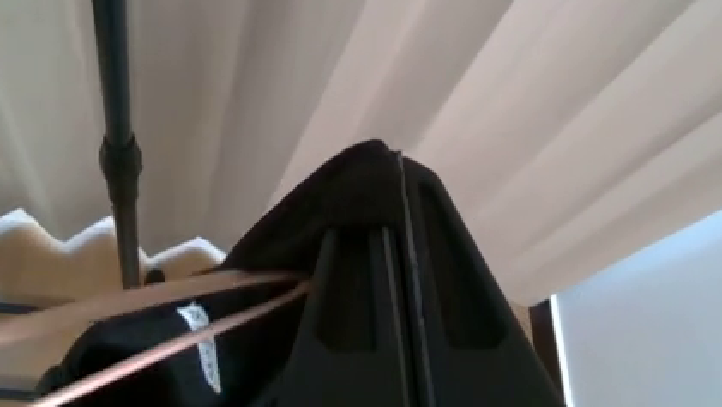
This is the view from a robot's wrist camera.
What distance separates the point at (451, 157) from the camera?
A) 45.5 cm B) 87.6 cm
B

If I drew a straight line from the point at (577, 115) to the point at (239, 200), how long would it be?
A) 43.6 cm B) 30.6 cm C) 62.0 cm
C

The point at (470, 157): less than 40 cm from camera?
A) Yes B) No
B

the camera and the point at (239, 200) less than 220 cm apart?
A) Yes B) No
A

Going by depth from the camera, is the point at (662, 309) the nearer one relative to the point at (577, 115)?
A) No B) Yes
A

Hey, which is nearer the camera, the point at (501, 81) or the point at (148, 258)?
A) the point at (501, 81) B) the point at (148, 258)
A

